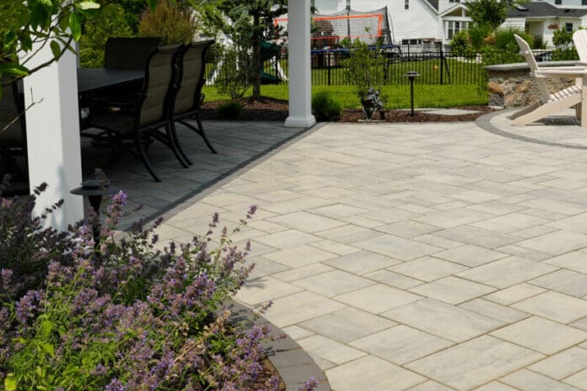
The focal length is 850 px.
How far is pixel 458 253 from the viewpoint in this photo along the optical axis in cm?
574

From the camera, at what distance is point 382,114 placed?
1283cm

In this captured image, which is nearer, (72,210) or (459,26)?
(72,210)

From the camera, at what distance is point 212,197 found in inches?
299

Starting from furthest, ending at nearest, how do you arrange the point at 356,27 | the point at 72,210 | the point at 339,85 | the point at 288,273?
the point at 356,27 → the point at 339,85 → the point at 72,210 → the point at 288,273

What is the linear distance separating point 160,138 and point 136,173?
0.61 m

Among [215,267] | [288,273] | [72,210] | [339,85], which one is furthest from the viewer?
[339,85]

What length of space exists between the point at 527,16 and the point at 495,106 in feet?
132

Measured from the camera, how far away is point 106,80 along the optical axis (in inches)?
351

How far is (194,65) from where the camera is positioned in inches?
363

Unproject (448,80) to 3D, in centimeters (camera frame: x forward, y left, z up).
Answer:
(2268, -425, 313)

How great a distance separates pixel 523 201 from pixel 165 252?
3941 mm

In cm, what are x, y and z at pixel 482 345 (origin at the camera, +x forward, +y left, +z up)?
(417, -94, -74)

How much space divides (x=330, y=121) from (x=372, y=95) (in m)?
0.78

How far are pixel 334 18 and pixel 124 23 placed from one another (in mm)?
36990

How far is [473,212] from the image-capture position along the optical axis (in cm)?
686

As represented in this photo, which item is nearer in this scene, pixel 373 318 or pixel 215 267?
pixel 215 267

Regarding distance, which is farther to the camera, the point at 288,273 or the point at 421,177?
the point at 421,177

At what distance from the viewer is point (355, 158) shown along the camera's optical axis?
9.58m

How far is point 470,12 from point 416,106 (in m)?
25.5

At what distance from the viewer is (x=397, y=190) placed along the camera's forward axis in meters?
7.79

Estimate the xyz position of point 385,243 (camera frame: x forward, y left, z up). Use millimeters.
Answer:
(6048, -660, -341)

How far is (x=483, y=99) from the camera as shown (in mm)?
16911
